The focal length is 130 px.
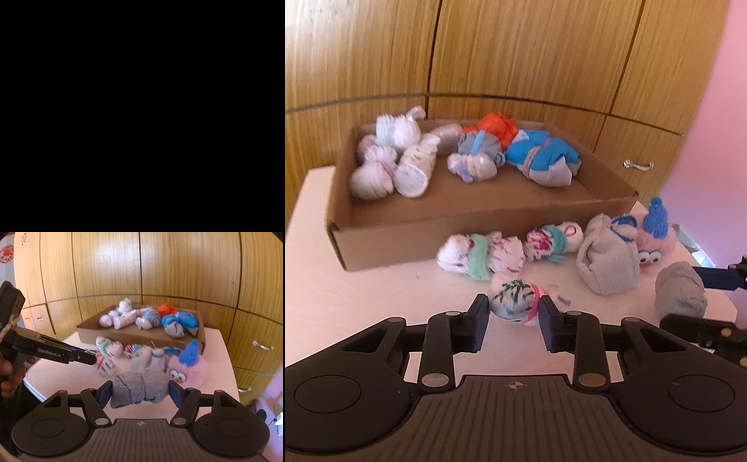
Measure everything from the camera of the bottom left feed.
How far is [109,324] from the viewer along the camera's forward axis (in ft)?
1.172

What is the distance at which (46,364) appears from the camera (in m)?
0.236

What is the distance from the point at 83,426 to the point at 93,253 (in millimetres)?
520

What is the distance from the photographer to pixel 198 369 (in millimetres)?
151

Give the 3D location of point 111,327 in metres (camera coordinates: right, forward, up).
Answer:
(-0.079, 0.360, 0.055)

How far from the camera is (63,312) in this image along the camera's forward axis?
23.56 inches

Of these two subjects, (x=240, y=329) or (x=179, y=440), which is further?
(x=240, y=329)

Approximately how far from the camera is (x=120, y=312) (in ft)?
1.228

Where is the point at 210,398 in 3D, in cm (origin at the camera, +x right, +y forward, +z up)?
(4.8, 7.4, -3.4)

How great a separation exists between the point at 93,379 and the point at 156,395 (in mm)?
132

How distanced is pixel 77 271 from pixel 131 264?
0.260 m

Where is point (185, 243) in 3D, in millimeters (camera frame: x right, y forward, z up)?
(126, 255, 285)

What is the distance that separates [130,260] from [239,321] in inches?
15.13

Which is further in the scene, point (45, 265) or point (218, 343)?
point (45, 265)

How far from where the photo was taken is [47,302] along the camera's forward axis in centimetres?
60.7

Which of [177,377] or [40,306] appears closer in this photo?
[177,377]

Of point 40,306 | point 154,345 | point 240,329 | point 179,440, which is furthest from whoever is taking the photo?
point 40,306

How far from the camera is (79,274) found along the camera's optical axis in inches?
17.52

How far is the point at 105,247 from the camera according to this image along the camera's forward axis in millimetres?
345

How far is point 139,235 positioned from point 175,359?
37.6 cm

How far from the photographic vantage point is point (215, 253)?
23.9 centimetres

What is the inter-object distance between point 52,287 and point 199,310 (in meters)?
0.709

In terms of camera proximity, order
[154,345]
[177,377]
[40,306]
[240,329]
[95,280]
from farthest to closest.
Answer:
[40,306], [95,280], [240,329], [154,345], [177,377]
